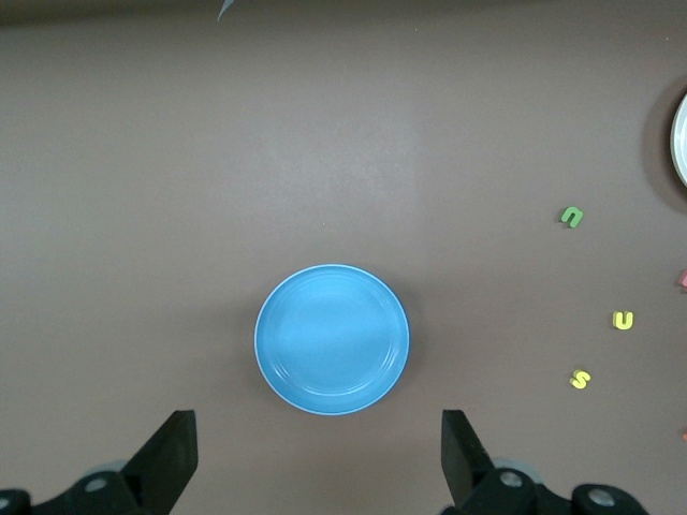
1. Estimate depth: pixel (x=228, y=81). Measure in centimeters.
approximately 52.0 cm
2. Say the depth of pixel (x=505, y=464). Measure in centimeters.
approximately 56.1 cm
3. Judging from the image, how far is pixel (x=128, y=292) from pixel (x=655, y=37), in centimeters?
approximately 75.9 cm
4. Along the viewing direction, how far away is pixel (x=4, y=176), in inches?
approximately 20.5 in
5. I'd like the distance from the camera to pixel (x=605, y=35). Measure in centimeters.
approximately 53.1 cm
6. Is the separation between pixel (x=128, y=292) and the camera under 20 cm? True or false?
false
